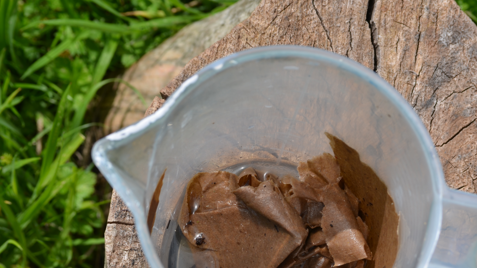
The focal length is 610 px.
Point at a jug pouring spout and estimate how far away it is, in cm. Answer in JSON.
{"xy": [129, 160], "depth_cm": 23.2}
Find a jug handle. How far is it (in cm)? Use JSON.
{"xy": [470, 245], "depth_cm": 23.2}
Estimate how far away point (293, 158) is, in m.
0.315
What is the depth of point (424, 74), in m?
0.303
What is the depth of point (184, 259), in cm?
30.2
